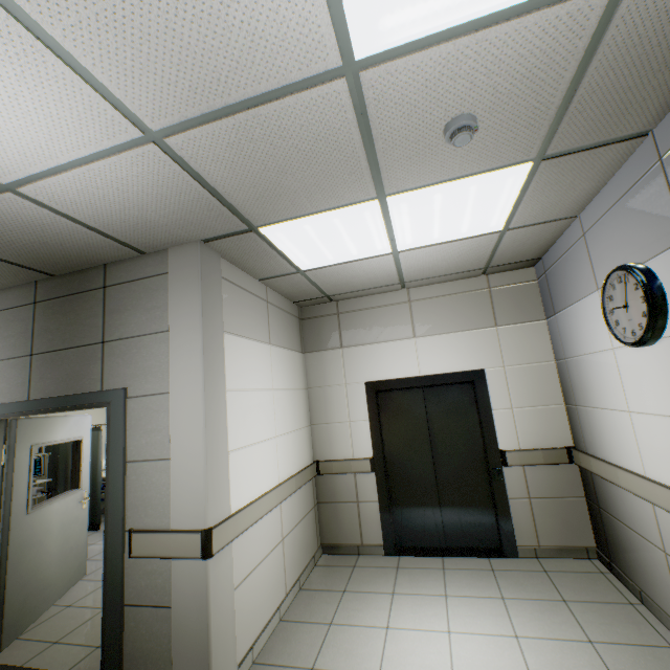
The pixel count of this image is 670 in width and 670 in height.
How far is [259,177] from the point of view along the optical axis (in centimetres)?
202

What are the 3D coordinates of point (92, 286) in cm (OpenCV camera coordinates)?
(-214, -43, 295)

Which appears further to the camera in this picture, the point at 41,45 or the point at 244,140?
the point at 244,140

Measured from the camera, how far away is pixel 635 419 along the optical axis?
8.34ft

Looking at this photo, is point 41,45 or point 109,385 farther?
point 109,385

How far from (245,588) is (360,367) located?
267cm

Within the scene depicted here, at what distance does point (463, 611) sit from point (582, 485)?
193cm

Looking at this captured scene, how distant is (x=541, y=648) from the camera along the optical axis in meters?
2.45

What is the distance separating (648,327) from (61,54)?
3.29 metres

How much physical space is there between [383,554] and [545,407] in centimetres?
262

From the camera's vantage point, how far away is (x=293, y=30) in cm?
124

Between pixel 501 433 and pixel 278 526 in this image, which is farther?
pixel 501 433

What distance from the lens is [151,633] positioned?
232 centimetres

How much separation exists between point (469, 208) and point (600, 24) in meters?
1.31

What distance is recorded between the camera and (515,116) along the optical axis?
175 centimetres

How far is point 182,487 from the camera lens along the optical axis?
2.40 meters

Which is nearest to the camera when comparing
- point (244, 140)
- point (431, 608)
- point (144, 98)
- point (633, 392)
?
point (144, 98)

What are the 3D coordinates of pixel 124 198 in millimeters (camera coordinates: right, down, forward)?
(-1312, -850, 2084)

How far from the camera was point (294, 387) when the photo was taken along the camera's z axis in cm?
425

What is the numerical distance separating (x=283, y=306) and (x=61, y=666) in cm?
381

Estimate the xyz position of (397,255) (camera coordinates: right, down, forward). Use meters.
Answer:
(0.64, -0.81, 3.43)

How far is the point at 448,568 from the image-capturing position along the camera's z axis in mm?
3648

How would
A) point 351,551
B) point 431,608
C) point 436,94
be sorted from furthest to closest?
1. point 351,551
2. point 431,608
3. point 436,94
